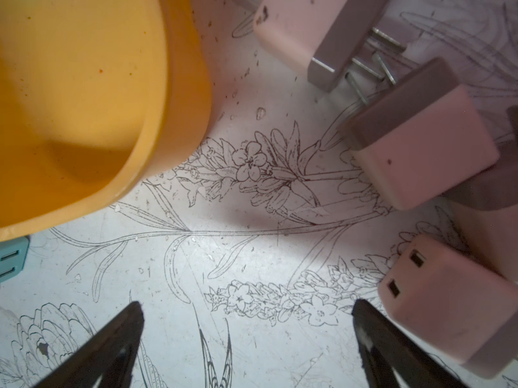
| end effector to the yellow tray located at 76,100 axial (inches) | 3.9 |
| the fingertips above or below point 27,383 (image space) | above |
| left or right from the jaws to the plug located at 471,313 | right |
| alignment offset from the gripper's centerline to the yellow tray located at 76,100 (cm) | left by 12.0, then up by 7.3 |
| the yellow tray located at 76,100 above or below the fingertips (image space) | above |
